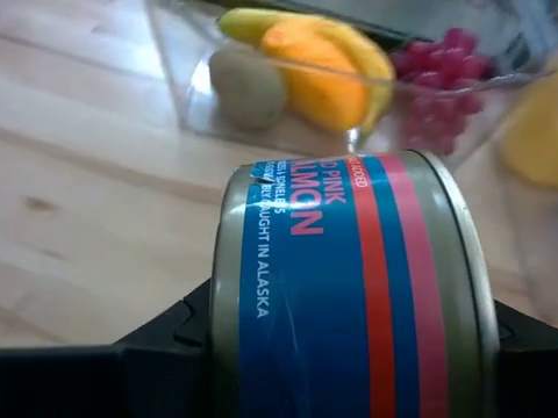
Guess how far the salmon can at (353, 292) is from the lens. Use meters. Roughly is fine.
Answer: Approximately 0.07 meters.
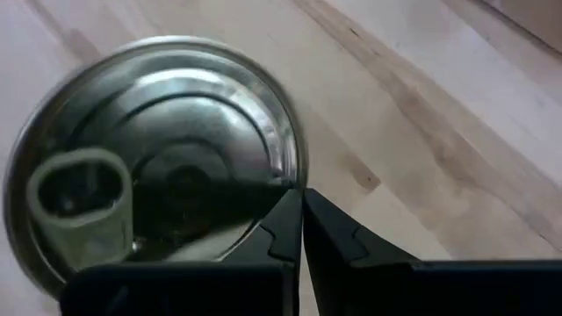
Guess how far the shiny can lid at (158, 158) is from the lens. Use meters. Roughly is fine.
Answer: Approximately 0.14 meters.
